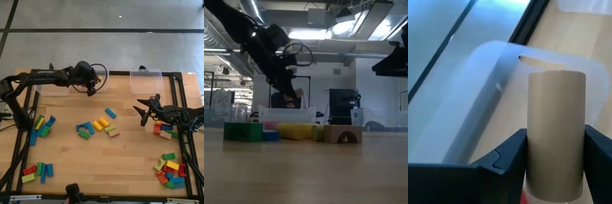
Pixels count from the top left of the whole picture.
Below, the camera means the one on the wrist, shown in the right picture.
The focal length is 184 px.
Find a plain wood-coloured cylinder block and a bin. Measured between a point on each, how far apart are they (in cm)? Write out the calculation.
Plain wood-coloured cylinder block: pixel (556, 136), depth ≈ 8.5 cm
Bin: pixel (488, 102), depth ≈ 24.3 cm
Offset in the image plane ≈ 6.9 cm
Depth offset = 24.3 - 8.5 = 15.8 cm
Straight-line distance = sqrt(offset in the image plane^2 + depth offset^2) = sqrt(6.9^2 + 15.8^2) = 17.2 cm
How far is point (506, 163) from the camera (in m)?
0.062
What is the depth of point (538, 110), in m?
0.087
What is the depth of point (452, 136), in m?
0.213
